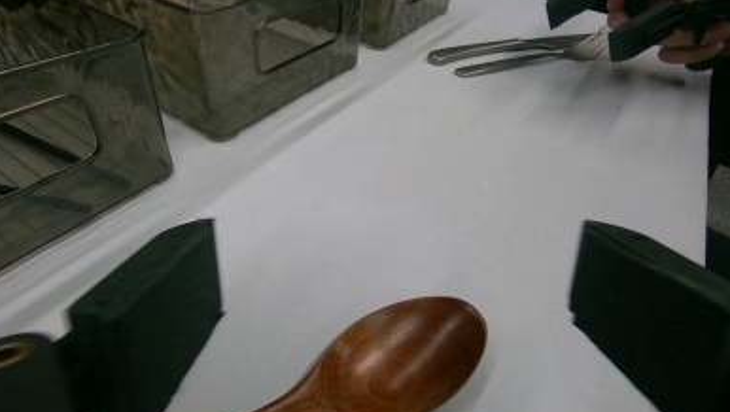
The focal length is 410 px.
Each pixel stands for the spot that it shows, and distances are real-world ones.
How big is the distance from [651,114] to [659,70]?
9.9 cm

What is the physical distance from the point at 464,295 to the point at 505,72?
0.246m

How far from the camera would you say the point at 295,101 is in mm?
293

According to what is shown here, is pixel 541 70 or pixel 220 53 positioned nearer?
pixel 220 53

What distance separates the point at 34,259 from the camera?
178mm

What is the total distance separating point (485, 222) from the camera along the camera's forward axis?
227mm

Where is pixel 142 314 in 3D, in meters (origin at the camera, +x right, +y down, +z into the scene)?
(-0.033, 0.016, 0.060)

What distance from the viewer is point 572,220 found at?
235 millimetres

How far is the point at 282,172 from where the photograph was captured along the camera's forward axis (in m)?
0.237

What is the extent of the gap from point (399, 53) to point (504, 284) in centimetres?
24.5

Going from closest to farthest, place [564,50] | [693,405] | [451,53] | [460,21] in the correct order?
[693,405], [451,53], [564,50], [460,21]

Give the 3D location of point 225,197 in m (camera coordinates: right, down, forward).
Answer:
(-0.074, -0.004, 0.219)

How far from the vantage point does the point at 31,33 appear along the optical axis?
0.794 feet

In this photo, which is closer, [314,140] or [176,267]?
[176,267]

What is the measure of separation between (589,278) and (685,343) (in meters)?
0.023

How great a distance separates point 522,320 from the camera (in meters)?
0.184

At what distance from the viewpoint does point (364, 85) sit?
0.318m

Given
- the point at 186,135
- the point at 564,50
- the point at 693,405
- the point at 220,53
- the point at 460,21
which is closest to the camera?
the point at 693,405

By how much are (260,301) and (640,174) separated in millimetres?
256

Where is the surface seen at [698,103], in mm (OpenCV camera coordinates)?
(288, -89, 356)

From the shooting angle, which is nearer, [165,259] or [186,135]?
[165,259]

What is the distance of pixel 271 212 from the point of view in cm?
21.4

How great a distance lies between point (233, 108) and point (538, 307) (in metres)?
0.197
